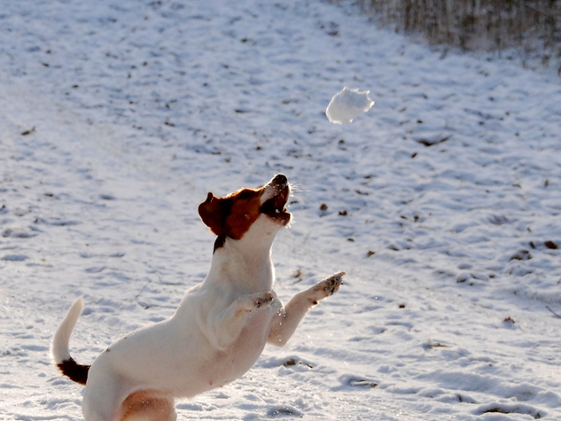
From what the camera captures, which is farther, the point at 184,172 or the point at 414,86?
the point at 414,86

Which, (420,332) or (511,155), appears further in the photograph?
(511,155)

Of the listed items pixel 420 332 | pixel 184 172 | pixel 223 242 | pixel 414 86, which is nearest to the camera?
pixel 223 242

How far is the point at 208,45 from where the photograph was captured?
1409 centimetres

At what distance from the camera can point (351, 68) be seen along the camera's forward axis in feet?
43.5

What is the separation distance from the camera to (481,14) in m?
14.5

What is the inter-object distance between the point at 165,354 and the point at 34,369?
2.41 m

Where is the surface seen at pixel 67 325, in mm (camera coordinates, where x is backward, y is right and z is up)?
(-4698, -955, -515)

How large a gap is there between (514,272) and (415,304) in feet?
3.49

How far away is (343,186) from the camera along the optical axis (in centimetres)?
1032

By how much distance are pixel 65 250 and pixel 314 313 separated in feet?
7.43

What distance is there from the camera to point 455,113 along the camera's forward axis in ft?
38.8

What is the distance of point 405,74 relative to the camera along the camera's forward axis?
42.6ft

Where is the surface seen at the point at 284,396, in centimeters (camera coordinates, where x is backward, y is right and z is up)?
(-613, 2, -107)

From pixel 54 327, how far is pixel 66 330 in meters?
2.54

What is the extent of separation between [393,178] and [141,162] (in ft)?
8.57

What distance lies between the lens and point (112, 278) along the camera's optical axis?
26.9 feet

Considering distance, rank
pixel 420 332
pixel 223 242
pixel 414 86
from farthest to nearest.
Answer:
pixel 414 86
pixel 420 332
pixel 223 242

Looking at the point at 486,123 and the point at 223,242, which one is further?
the point at 486,123

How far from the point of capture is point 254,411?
587 cm

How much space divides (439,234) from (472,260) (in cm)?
54

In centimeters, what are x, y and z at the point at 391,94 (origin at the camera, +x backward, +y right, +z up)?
(-1245, 131, 138)

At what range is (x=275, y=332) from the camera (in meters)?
4.43
